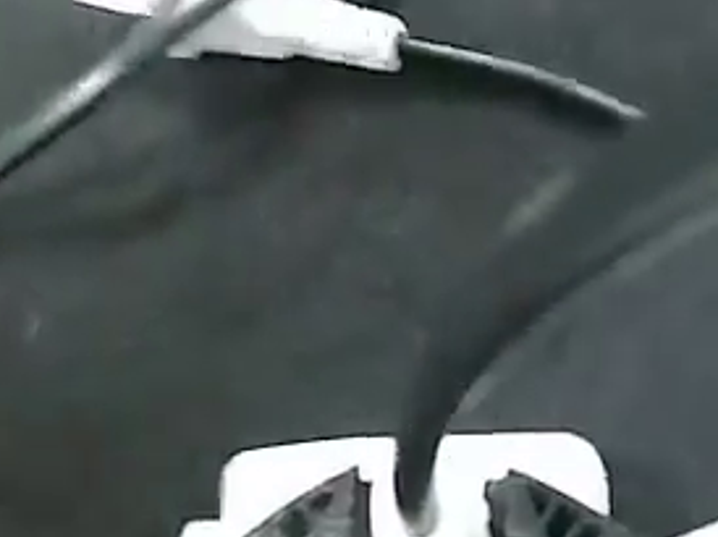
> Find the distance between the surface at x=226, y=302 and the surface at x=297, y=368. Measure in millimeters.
about 16 millimeters
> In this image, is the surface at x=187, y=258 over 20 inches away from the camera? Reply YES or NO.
NO
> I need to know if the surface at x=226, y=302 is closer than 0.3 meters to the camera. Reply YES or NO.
YES
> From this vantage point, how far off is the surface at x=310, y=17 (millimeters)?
about 188 millimeters
